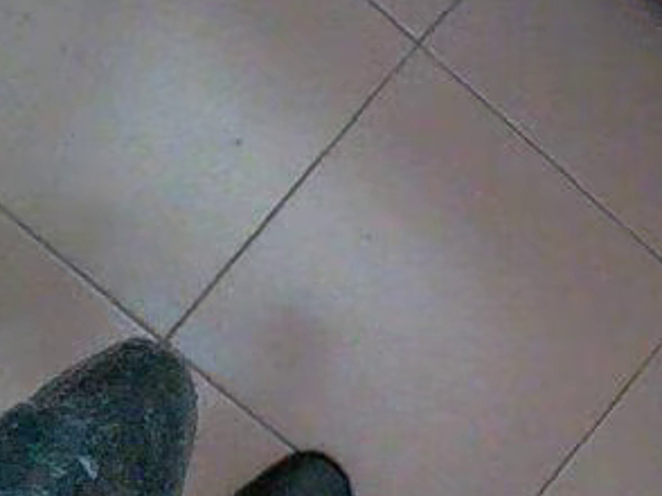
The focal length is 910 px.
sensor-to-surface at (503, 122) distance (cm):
69.5
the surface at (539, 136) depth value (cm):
69.7
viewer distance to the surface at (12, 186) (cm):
66.6
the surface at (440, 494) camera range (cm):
67.3
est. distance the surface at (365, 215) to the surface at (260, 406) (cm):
16.2
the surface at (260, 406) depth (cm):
66.8
